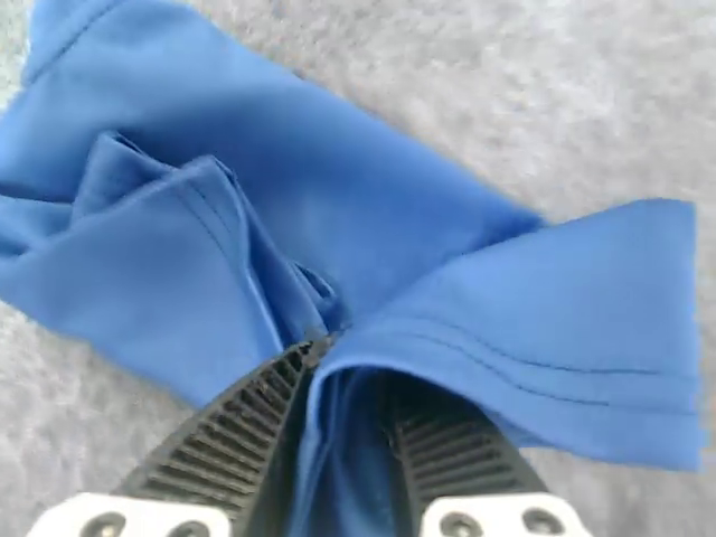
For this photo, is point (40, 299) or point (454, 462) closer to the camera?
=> point (454, 462)
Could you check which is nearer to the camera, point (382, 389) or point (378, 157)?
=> point (382, 389)
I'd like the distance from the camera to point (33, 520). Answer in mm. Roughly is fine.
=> 201mm
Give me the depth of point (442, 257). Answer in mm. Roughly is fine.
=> 173mm
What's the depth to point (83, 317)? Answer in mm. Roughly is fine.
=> 157mm
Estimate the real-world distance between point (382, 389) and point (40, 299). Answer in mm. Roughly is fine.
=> 112mm
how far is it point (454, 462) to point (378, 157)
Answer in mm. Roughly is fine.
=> 110mm
